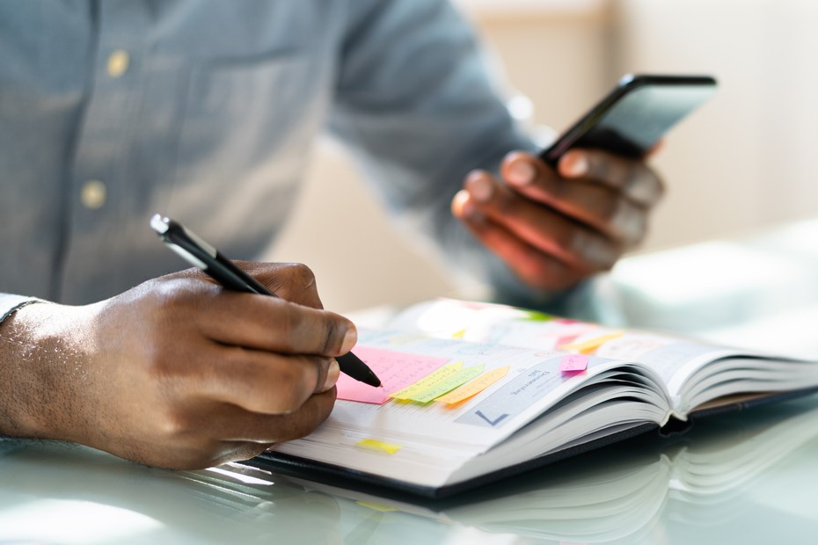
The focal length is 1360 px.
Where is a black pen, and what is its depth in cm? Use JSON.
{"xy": [235, 279], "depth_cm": 56.5}
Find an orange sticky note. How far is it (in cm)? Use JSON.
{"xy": [473, 387], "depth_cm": 63.3}
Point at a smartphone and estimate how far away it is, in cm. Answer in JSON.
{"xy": [635, 114], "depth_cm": 89.2}
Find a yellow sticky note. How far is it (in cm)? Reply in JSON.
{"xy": [448, 384], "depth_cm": 64.0}
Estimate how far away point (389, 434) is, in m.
0.60
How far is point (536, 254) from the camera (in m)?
1.05
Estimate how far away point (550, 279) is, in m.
1.07
